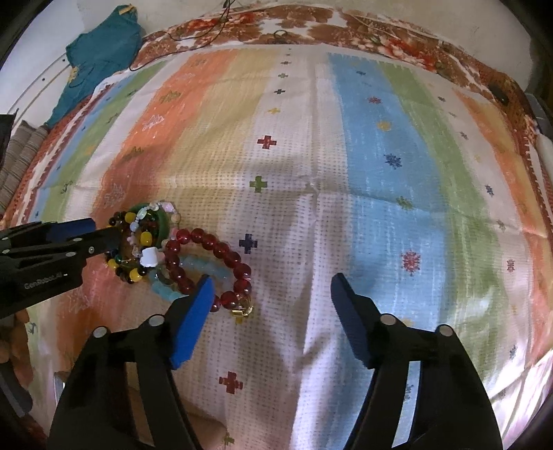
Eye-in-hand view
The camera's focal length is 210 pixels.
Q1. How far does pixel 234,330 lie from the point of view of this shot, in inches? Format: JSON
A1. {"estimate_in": 5.7}

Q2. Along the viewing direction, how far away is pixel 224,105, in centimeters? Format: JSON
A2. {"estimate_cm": 25.4}

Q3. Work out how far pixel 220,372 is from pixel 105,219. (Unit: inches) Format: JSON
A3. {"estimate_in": 8.3}

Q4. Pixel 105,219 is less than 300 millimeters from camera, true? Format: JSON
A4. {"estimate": true}

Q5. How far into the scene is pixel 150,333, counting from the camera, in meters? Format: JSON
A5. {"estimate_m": 0.065}

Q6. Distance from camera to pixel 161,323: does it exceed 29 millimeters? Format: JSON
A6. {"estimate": true}

